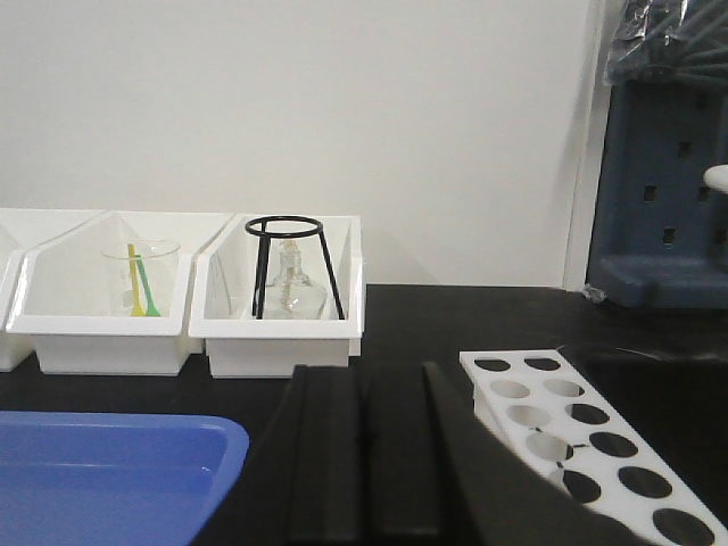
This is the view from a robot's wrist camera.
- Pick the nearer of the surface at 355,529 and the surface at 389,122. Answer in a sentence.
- Of the surface at 355,529 and the surface at 389,122, the one in front from the camera's view is the surface at 355,529.
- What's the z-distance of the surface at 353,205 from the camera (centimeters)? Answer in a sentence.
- The distance between the lens and the surface at 353,205 is 77.9 centimetres.
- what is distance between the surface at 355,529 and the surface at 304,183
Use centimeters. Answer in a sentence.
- The vector from the surface at 355,529 to the surface at 304,183 has a length of 71.9 centimetres.
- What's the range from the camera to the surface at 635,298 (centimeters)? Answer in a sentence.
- The camera sees the surface at 635,298 at a depth of 69.2 centimetres.
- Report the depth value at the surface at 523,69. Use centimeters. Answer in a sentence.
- By my estimate, the surface at 523,69 is 73.1 centimetres from the camera.
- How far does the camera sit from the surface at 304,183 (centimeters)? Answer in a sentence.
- The depth of the surface at 304,183 is 77.0 centimetres.
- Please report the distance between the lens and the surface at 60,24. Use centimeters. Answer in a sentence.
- The surface at 60,24 is at a depth of 70.9 centimetres.
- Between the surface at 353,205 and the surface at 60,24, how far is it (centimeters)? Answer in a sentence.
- The Euclidean distance from the surface at 60,24 to the surface at 353,205 measures 43.1 centimetres.
